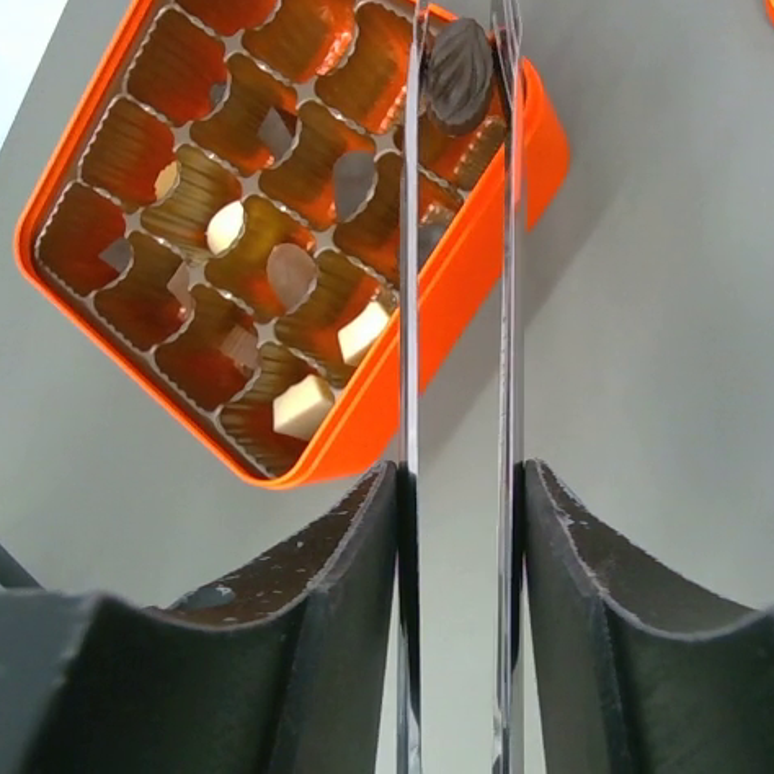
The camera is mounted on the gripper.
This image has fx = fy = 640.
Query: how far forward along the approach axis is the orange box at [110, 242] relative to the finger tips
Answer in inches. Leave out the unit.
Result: 6.7
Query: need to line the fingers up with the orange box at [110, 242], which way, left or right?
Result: left
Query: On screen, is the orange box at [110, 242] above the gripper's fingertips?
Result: yes
